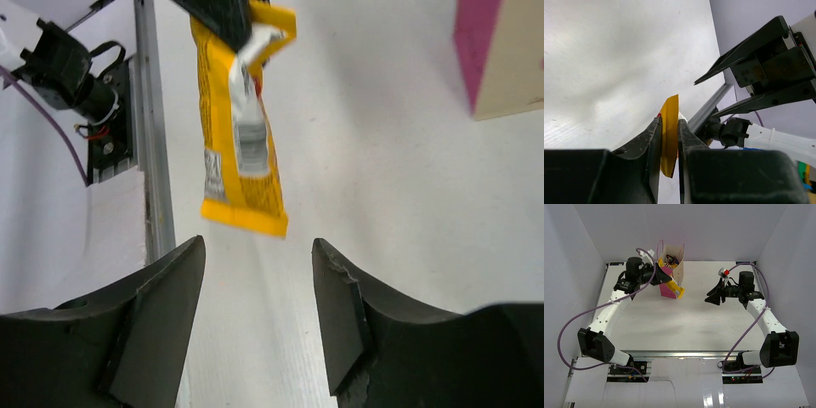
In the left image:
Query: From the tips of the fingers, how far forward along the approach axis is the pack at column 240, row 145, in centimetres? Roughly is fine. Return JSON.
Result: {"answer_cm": 6}
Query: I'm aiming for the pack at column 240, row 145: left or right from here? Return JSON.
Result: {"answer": "left"}
